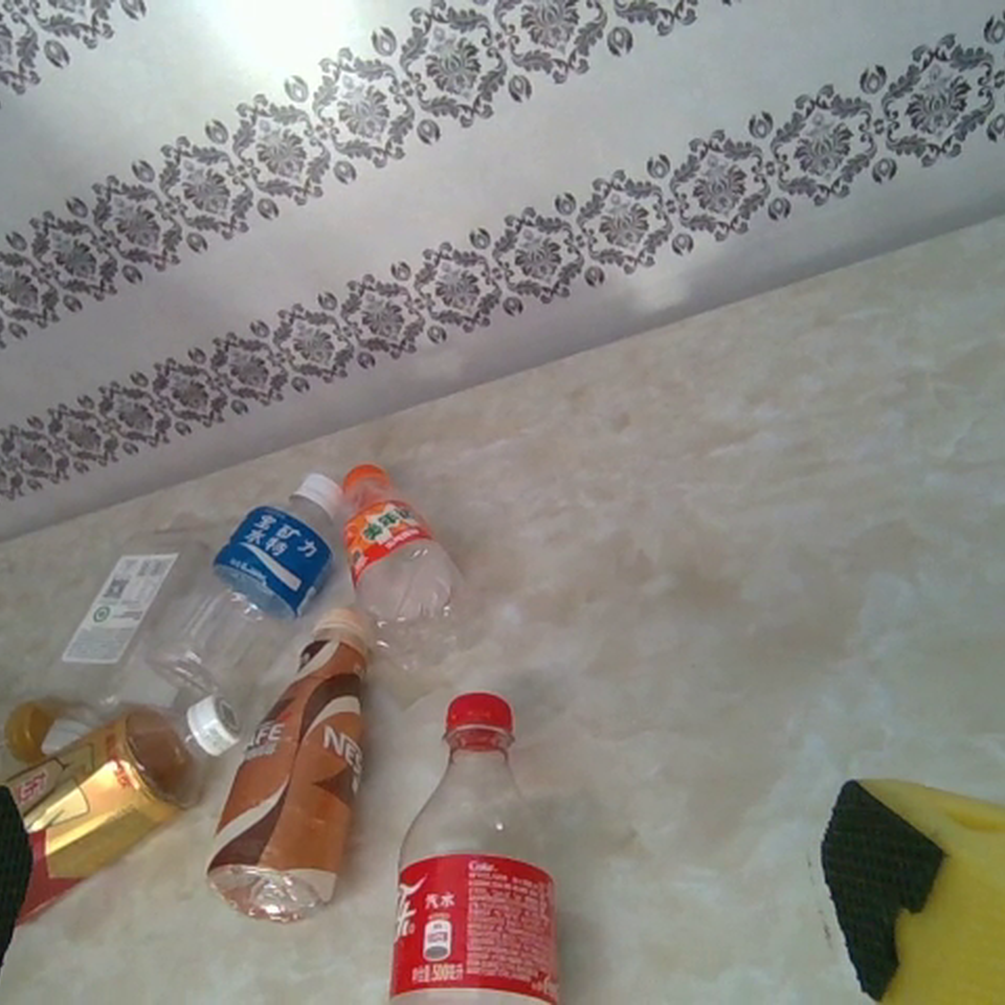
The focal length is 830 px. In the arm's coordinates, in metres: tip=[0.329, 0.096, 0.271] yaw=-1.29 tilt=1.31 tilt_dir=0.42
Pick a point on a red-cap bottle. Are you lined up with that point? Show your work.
Red-cap bottle: at (476, 941)
Where the gripper would land if lowered straight down: below the picture
Error right in the picture: about -0.082 m
Error up in the picture: about 0.064 m
Picture right, in the arm's axes = (cos(yaw), sin(yaw)) = (cos(-1.29), sin(-1.29)) = (0.277, -0.961)
Picture up, in the arm's axes = (-sin(yaw), cos(yaw)) = (0.961, 0.277)
Move = error right * picture right + error up * picture up = -0.082 * (0.277, -0.961) + 0.064 * (0.961, 0.277) = (0.039, 0.097) m
Goal = tip + move = (0.329, 0.096) + (0.039, 0.097) = (0.368, 0.193) m
Distance to move = sqrt(0.039^2 + 0.097^2) = 0.105 m
Lined up (within 0.02 m)? 0.105 >= 0.02, so no
